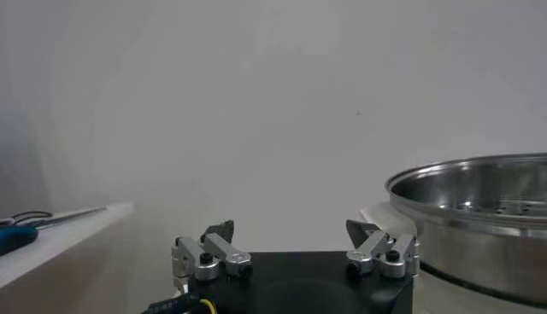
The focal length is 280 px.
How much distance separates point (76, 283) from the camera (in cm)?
69.6

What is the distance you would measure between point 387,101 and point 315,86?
0.16 m

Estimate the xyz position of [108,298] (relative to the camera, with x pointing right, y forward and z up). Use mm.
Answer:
(-420, 697, -348)

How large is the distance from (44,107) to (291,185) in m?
0.60

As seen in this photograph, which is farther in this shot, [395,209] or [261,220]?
[261,220]

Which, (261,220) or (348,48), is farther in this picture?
(261,220)

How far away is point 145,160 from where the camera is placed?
0.66 meters

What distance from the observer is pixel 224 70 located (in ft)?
2.04

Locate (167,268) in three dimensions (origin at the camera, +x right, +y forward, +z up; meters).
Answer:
(-0.265, 0.683, -0.266)

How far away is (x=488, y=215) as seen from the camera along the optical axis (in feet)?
0.75

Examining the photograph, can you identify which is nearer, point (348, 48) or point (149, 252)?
point (348, 48)

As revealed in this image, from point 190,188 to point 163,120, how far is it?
0.553 ft

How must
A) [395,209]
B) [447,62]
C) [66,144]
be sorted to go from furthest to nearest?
[66,144] > [447,62] > [395,209]

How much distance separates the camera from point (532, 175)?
0.41 m

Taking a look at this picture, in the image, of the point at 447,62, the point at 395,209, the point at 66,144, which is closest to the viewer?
the point at 395,209

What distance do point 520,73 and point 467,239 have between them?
552 millimetres

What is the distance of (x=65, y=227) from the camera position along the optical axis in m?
0.47

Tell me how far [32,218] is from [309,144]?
1.919 ft

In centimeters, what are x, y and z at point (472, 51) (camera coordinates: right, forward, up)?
(41.6, 59.0, 22.9)

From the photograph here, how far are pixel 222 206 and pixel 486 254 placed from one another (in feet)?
1.72

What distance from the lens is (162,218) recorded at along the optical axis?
0.67 meters

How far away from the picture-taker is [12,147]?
66.6 centimetres

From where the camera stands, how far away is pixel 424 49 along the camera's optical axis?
596mm
